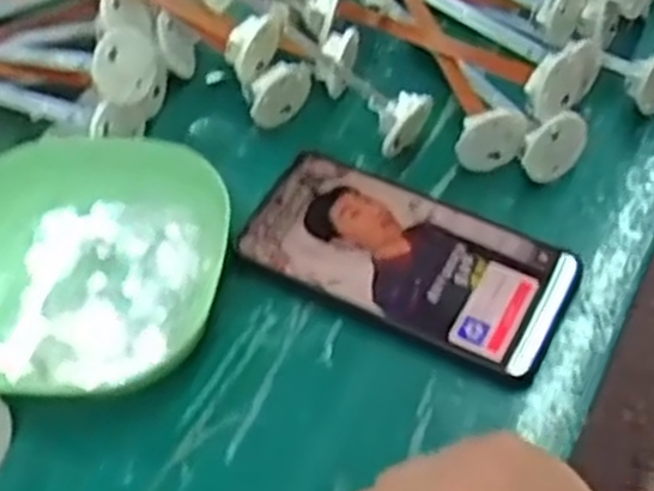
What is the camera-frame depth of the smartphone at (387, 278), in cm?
44.8
